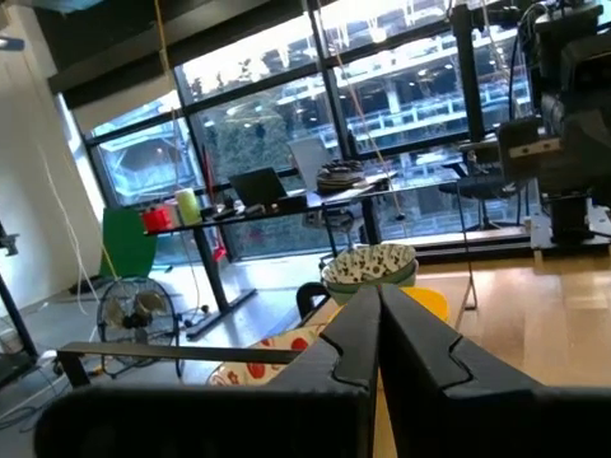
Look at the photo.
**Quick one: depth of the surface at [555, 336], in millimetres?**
Roughly 446 millimetres from the viewpoint.

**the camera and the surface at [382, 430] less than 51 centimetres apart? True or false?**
True

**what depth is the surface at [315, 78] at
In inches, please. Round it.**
133 inches from the camera.

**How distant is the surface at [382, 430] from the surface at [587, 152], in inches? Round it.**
Just about 13 inches.

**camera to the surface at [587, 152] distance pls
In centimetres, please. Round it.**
37 centimetres, roughly.

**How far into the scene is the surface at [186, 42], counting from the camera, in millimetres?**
Its depth is about 3615 millimetres.

